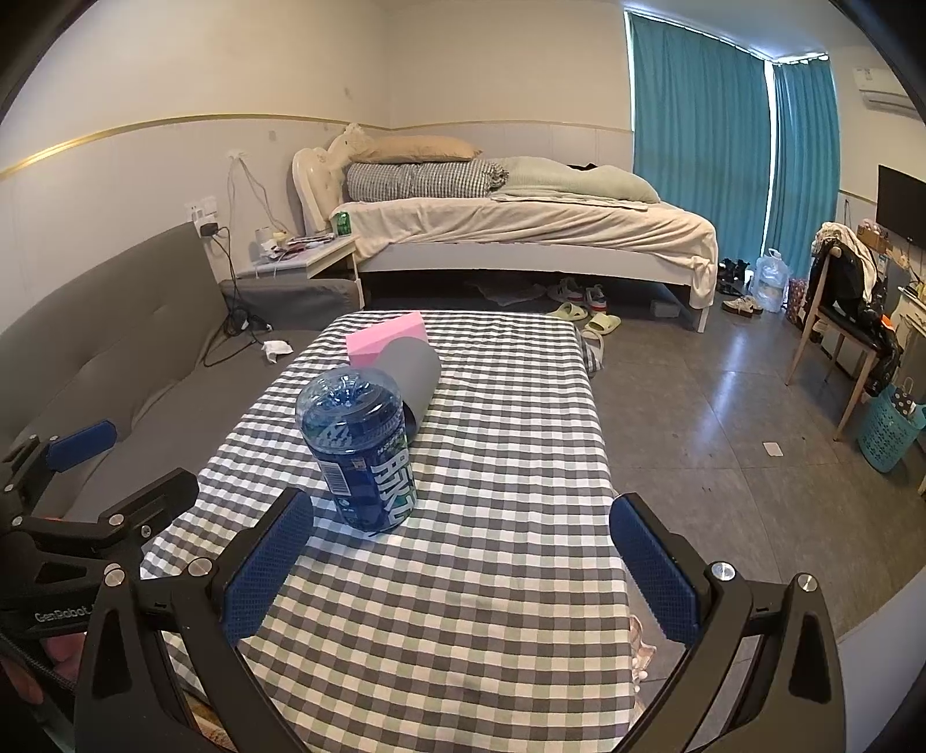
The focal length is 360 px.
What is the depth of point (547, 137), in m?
2.437
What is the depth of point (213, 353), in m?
0.982
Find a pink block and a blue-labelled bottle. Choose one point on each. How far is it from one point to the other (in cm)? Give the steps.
Pink block: at (364, 343), depth ~ 40.8 cm
Blue-labelled bottle: at (348, 411), depth ~ 20.9 cm
Gap in the image plane ~ 8.1 cm
Depth gap = 40.8 - 20.9 = 19.9 cm
Straight-line distance = sqrt(gap in the image plane**2 + depth gap**2) = sqrt(8.1**2 + 19.9**2) = 21.5 cm
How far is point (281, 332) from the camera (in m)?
1.050
